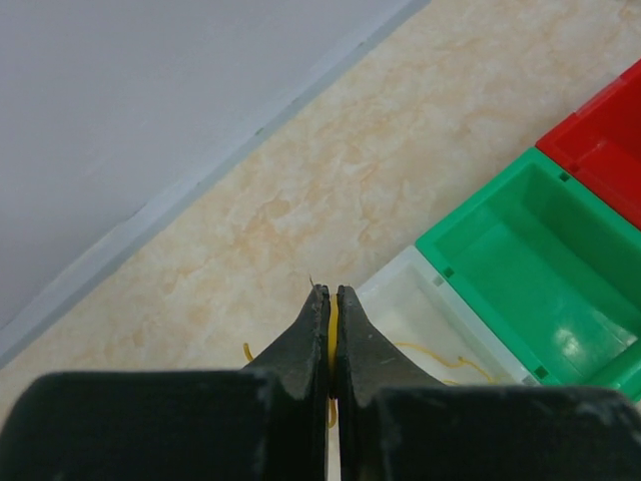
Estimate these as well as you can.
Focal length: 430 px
How far does pixel 273,318 sit from pixel 201,32?
(A) 28.1 cm
(B) 55.3 cm
Answer: A
How far apart, point to point, are pixel 561,186 and pixel 362,218?
(A) 32.5 cm
(B) 57.4 cm
(C) 18.5 cm
(D) 101.2 cm
Answer: C
What depth does the camera see pixel 612,74 at?
(A) 140.1 cm
(B) 40.9 cm
(C) 75.7 cm
(D) 259.2 cm
Answer: B
How far away does pixel 561,186 sit from the point where this was shot?
(A) 17.6 cm
(B) 31.2 cm
Answer: B
